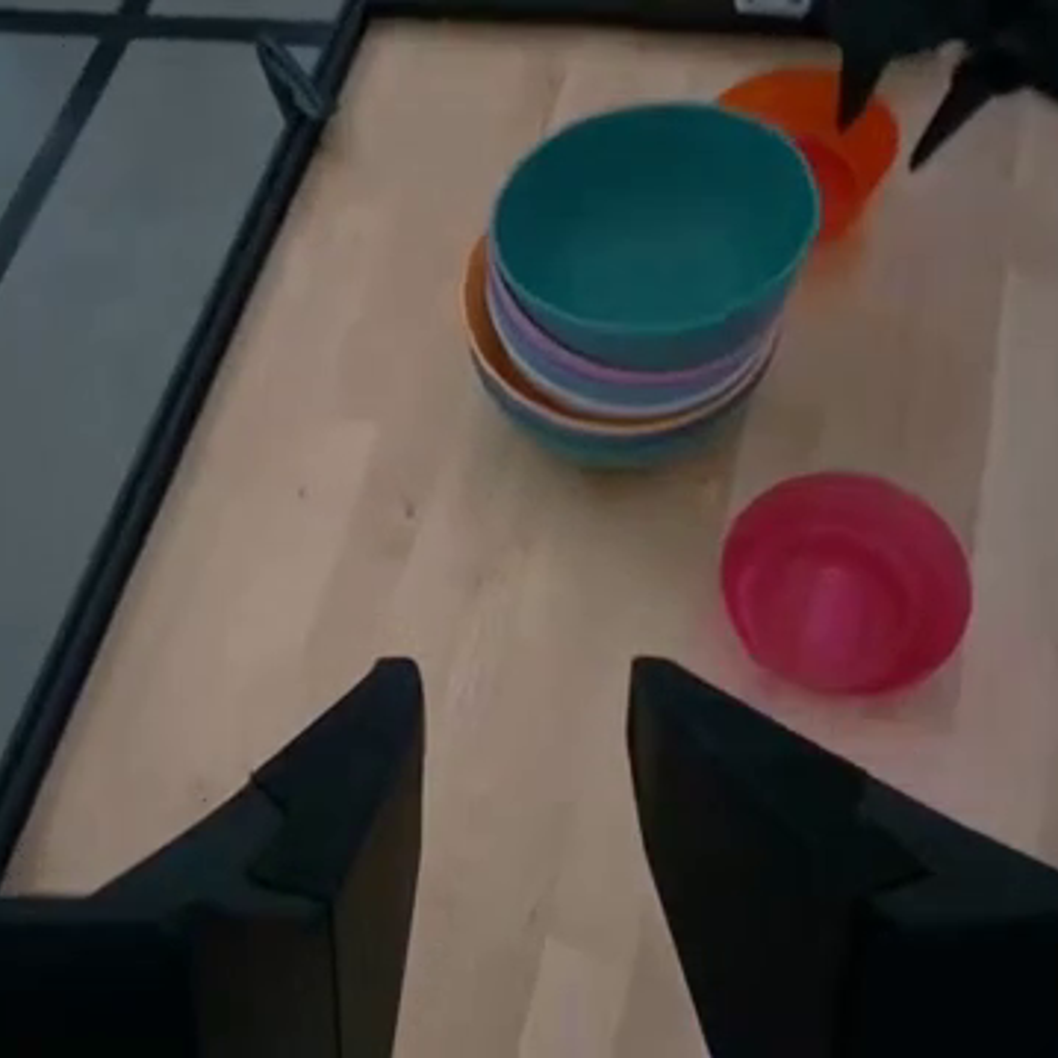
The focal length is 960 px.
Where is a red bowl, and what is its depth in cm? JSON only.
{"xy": [844, 573], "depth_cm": 51.6}
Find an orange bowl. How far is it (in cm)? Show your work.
Position in the image: (791, 98)
Edges: (777, 71), (870, 196)
Size in pixels = √((870 - 777)² + (196 - 71)²) = 156 px
Actual size ≈ 10.3 cm
Distance = focal length · actual size / size in pixels = 960 · 10.3 / 156 = 63.4 cm
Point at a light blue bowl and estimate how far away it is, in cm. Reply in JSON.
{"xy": [655, 207], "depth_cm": 49.7}
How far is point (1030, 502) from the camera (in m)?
0.516
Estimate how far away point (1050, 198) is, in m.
0.590
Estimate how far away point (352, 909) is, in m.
0.065
